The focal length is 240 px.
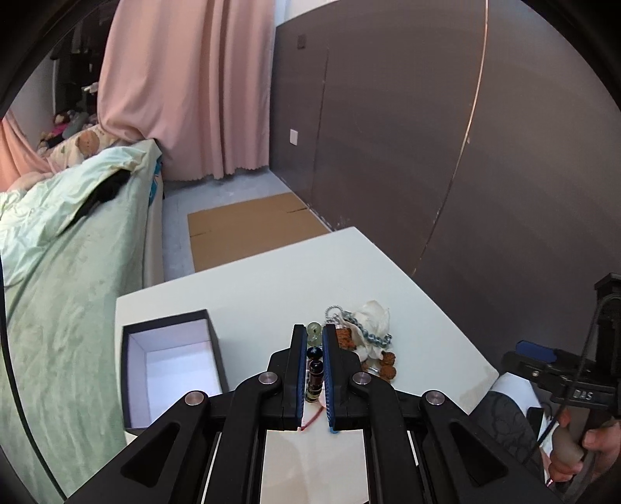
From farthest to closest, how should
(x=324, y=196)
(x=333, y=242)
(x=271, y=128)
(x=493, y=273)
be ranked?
(x=271, y=128) → (x=324, y=196) → (x=493, y=273) → (x=333, y=242)

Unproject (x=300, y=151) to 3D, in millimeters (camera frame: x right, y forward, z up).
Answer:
(-64, 1259, 684)

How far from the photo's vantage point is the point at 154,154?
3.287ft

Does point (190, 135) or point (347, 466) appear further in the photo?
point (190, 135)

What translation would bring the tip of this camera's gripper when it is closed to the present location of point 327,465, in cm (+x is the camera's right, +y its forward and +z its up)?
(1.5, 4.2, -15.3)

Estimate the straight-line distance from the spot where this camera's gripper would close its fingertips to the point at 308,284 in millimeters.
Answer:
215

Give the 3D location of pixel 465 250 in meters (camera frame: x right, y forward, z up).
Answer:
(0.441, 0.585, 0.056)

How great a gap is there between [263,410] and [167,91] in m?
1.659

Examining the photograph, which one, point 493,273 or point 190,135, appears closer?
point 493,273

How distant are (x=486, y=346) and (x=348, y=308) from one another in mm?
579

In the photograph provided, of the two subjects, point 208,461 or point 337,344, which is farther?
point 337,344

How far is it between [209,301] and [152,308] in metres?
0.089

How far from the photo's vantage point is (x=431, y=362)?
25.8 cm

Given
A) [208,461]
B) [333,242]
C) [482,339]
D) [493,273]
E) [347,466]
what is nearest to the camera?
[208,461]

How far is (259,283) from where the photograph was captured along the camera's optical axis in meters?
0.340

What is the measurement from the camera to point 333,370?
8.3 cm

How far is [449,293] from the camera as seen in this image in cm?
67.6

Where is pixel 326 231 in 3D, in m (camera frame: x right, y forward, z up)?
(0.074, 1.212, 0.194)

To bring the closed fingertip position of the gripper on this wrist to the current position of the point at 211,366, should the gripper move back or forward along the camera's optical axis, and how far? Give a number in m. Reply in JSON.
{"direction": "forward", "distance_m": 0.106}

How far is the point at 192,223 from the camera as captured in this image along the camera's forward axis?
1.206m

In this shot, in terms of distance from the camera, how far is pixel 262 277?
348 millimetres

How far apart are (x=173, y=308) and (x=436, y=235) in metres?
0.714

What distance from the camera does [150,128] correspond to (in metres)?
1.043

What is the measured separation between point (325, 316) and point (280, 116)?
1514 millimetres

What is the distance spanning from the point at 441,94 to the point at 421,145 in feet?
0.605

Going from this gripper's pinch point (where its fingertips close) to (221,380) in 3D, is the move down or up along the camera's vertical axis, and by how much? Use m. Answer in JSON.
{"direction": "down", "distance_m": 0.062}

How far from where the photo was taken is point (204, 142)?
1.318m
